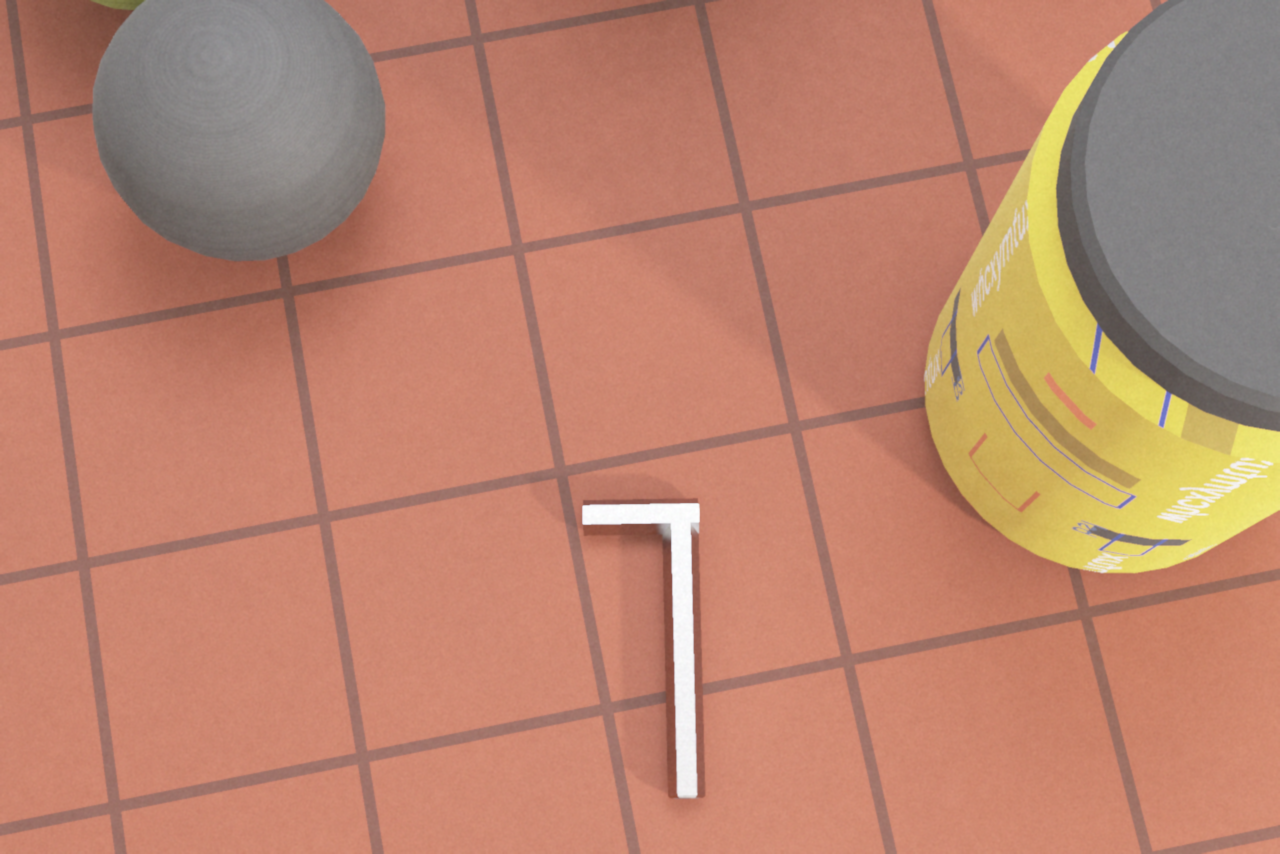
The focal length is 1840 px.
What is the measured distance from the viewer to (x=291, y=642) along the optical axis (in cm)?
43.3

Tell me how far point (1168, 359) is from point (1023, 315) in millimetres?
41

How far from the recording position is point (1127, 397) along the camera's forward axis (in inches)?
12.60

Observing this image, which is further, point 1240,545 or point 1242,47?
point 1240,545

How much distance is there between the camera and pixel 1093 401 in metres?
0.331

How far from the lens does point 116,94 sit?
403 millimetres

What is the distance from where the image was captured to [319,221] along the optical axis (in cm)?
42.0

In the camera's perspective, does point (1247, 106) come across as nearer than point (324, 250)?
Yes

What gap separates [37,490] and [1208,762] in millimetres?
284

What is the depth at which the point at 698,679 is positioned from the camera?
16.77 inches

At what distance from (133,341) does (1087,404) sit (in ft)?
0.777

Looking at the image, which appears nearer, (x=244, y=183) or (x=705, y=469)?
(x=244, y=183)

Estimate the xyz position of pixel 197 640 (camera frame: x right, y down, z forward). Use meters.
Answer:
(-0.104, 0.050, 0.433)

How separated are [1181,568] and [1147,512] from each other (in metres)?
0.077

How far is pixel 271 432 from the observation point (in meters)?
0.445

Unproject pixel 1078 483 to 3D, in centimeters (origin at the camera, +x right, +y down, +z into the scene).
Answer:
(8.8, 1.1, 37.0)

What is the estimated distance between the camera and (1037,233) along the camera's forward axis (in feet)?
1.072
